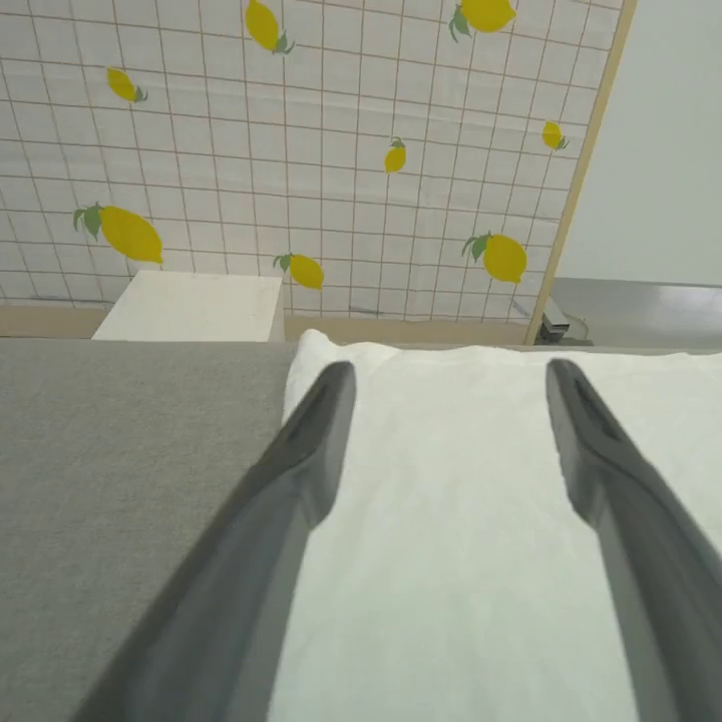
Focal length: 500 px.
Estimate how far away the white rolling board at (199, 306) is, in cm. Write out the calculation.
True span: about 23.5 cm
Edge pixels: (114, 304), (282, 309)
Apparent span = sqrt((282 - 114)^2 + (309 - 304)^2) = 168 px
Depth = focal length * true span / apparent span = 500 * 23.5 / 168 = 69.9 cm
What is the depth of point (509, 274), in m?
0.876
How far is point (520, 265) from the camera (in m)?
0.869
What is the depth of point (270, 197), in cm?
73.9
